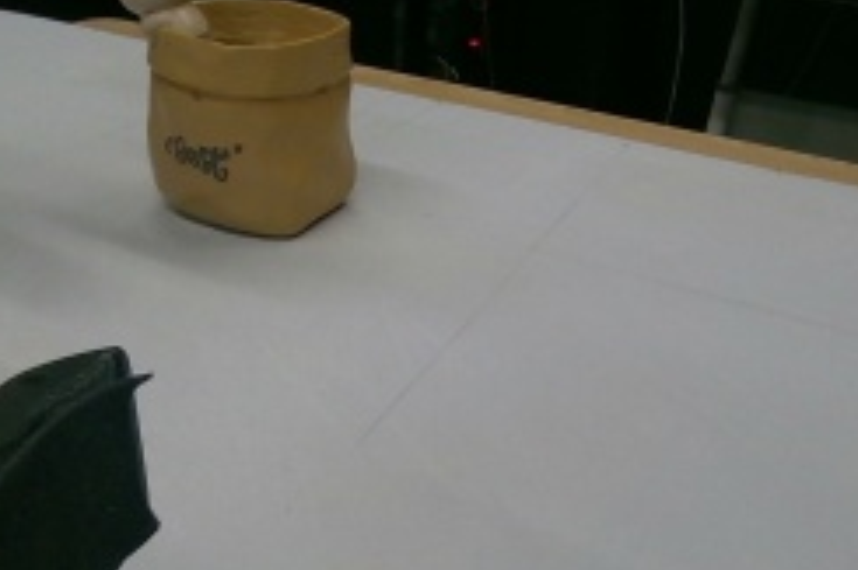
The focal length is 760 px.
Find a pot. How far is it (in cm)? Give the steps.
Pixel: (250, 120)
Endpoints: (149, 100), (349, 62)
Size in the image = sqrt((349 - 149)^2 + (100 - 62)^2) = 204 px
True size ≈ 7.8 cm
Distance = focal length * true size / size in the image = 760 * 7.8 / 204 = 29.1 cm
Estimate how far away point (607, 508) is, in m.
0.199
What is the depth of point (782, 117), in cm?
156.0
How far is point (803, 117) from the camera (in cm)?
154.2
